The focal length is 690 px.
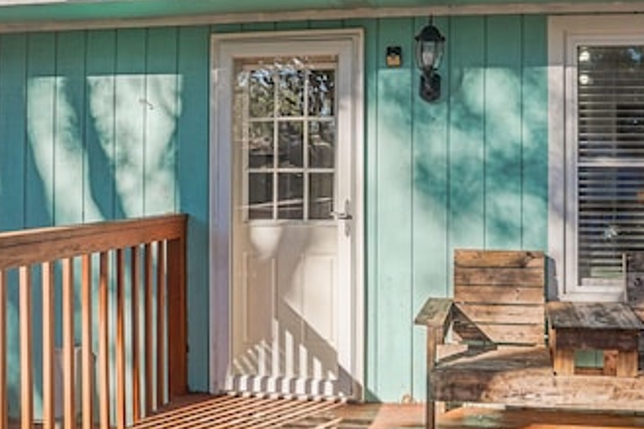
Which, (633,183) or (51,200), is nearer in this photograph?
(633,183)

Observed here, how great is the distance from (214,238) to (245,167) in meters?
0.45

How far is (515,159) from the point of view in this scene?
12.2 ft

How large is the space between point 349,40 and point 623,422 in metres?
2.56

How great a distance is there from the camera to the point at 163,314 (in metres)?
3.95

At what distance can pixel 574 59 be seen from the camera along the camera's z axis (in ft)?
11.9

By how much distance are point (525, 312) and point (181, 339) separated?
1974 millimetres

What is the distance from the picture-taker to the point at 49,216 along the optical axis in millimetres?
4509

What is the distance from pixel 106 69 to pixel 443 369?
2.75m

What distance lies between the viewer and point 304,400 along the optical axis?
13.1 feet

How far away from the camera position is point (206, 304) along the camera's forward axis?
13.6 feet

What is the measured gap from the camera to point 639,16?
353 centimetres

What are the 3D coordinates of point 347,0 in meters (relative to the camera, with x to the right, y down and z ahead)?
(0.15, -1.14, 3.72)

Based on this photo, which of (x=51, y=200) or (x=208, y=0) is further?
(x=51, y=200)

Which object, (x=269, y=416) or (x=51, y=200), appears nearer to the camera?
(x=269, y=416)

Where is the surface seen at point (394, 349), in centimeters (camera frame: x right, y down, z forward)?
(42, 77, 390)

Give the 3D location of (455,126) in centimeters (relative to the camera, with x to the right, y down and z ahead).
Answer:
(75, -49, 380)

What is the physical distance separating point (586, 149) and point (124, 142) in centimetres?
272

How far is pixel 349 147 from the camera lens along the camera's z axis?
155 inches

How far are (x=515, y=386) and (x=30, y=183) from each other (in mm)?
3206

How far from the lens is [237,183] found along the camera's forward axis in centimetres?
417
